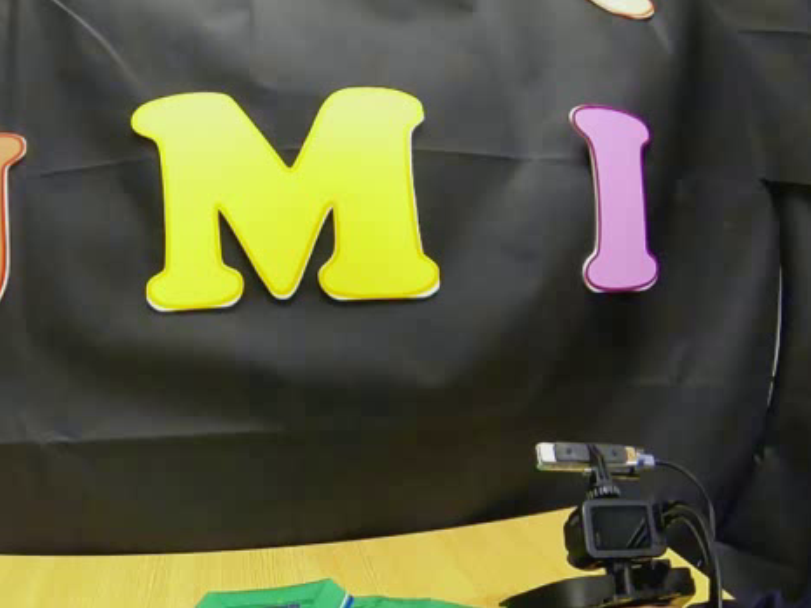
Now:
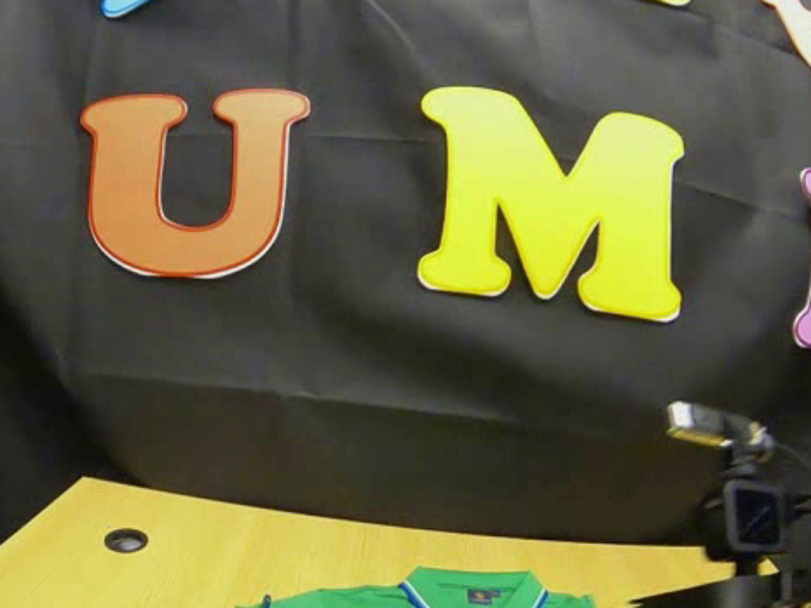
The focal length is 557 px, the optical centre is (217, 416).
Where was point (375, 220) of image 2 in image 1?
[100, 250]
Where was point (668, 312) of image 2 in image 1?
[427, 286]
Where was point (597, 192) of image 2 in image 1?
[326, 177]
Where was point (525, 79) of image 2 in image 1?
[242, 73]
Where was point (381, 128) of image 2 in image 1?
[96, 153]
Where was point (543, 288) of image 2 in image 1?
[280, 288]
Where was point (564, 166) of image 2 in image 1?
[286, 157]
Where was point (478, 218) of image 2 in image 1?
[200, 229]
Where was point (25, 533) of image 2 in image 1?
out of view
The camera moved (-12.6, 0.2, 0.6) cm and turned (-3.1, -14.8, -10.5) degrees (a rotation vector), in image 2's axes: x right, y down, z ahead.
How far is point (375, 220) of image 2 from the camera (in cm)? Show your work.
Match in image 1: (100, 250)
Lens distortion: too large to triangulate
Estimated depth: about 60.8 cm
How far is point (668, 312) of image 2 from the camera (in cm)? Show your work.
Match in image 1: (427, 286)
Lens distortion: too large to triangulate
Estimated depth: about 51.8 cm
